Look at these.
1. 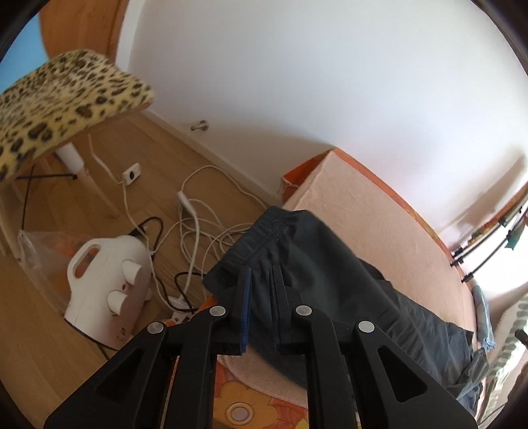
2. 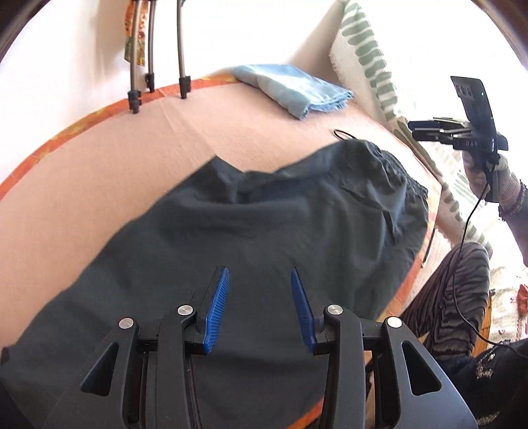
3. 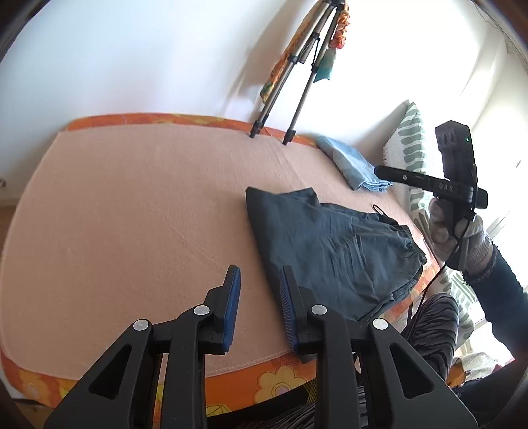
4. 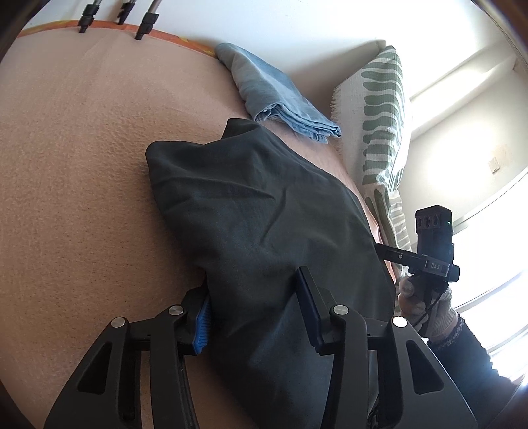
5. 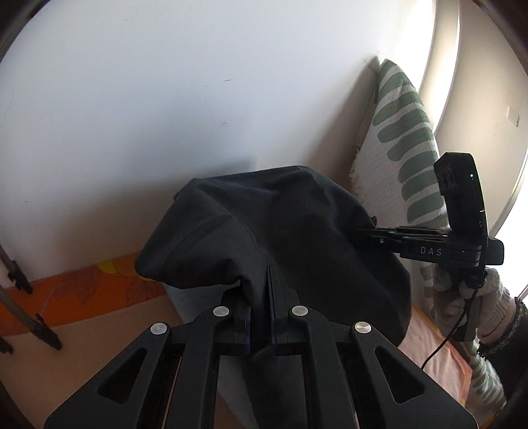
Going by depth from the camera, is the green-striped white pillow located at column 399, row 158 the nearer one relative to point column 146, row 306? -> no
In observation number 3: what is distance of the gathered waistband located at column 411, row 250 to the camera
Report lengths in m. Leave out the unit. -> 0.390
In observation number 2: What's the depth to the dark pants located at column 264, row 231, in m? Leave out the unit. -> 0.206
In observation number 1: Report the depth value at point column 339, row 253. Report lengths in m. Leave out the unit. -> 0.197
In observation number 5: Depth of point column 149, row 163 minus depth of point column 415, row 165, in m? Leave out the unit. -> -0.106
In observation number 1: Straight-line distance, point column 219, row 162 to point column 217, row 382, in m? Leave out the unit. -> 0.767
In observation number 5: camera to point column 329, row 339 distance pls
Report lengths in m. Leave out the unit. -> 0.059
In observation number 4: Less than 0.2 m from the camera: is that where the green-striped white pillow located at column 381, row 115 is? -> no
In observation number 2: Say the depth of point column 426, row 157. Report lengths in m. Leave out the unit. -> 0.473
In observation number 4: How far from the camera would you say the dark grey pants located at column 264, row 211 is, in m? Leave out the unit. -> 0.129
